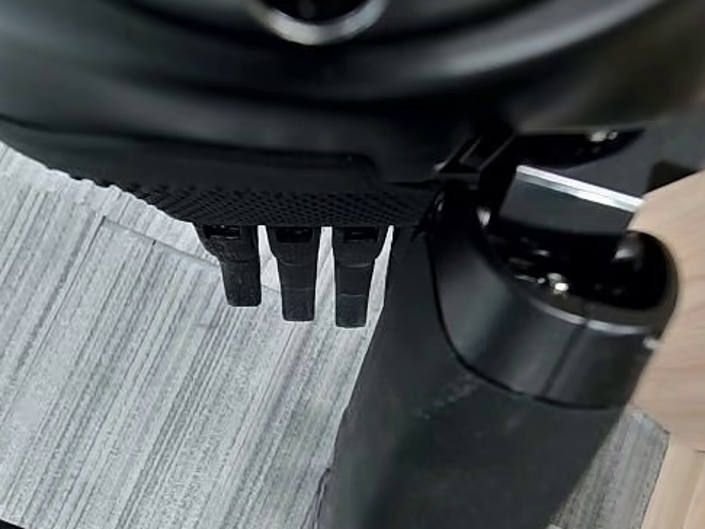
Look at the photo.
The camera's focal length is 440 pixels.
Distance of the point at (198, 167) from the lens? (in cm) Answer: 6.2 centimetres
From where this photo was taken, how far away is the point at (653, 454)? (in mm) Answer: 613 millimetres
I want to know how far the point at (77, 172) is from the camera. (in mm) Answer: 64 millimetres
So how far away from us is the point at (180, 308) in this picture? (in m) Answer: 0.622 metres
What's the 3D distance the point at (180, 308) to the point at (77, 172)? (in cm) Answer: 60.1 centimetres
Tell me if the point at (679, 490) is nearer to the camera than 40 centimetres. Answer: no
